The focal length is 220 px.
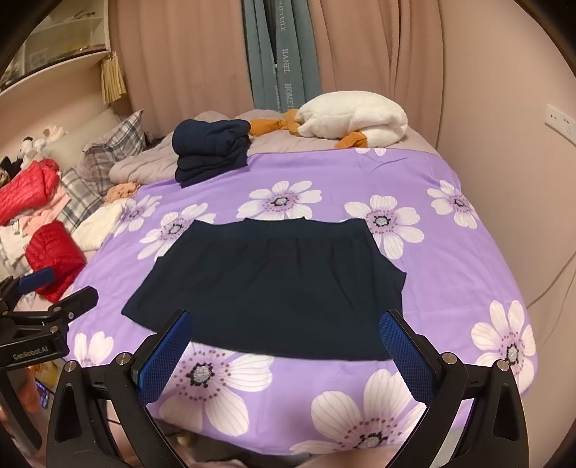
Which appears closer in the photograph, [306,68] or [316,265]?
[316,265]

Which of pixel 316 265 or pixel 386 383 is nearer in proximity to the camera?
pixel 386 383

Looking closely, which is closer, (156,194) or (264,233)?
(264,233)

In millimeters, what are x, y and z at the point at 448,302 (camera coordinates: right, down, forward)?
(319, 131, 343)

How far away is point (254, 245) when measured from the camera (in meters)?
0.50

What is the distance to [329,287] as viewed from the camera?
385mm

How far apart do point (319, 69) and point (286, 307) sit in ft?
4.62

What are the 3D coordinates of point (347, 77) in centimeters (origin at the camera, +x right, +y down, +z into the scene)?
(37.9, -100.9, 113.7)

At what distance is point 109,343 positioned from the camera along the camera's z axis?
1.097 feet

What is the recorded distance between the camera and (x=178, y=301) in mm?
396

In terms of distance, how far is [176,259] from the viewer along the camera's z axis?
0.49 m

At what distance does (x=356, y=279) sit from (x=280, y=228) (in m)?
0.23

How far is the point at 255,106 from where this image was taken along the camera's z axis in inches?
53.14

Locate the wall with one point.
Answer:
(524, 126)

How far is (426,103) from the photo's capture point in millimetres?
1123

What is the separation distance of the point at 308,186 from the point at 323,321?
476mm

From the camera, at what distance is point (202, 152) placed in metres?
0.80

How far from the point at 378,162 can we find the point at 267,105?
3.182ft
